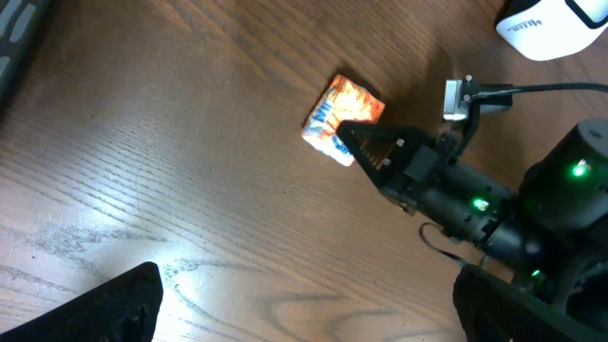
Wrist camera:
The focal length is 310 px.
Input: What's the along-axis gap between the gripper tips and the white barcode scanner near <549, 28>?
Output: Approximately 0.283 meters.
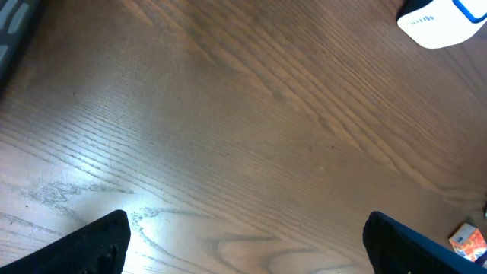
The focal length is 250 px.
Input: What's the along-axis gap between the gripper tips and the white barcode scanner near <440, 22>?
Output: Approximately 0.283 meters.
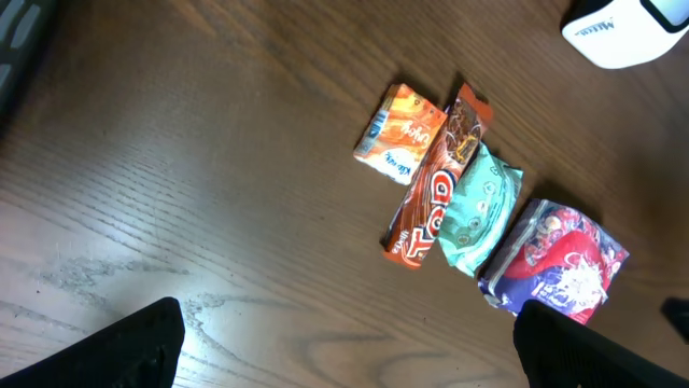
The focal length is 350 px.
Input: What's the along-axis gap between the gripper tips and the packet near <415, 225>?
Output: Approximately 0.216 meters.
